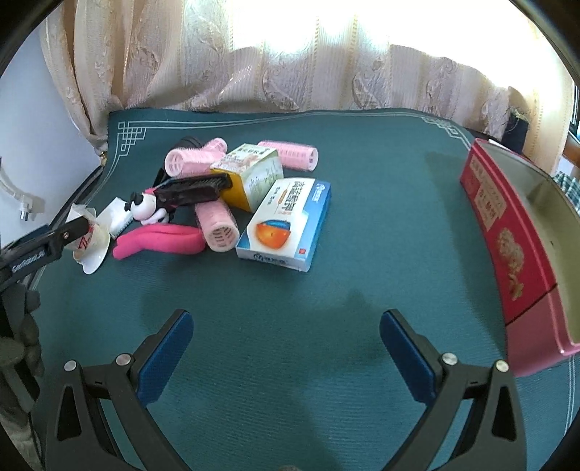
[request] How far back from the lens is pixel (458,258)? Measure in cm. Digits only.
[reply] 14.5
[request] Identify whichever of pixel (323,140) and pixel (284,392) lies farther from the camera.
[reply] pixel (323,140)
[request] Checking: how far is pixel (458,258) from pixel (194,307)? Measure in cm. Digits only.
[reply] 21.6
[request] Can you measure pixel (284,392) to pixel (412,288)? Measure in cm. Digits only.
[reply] 11.0
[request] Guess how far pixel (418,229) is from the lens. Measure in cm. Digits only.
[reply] 16.9
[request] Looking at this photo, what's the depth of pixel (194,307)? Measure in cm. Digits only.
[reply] 15.1
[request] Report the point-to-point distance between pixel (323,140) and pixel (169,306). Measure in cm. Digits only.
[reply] 28.0
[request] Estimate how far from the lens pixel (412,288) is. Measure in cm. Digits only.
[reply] 13.8
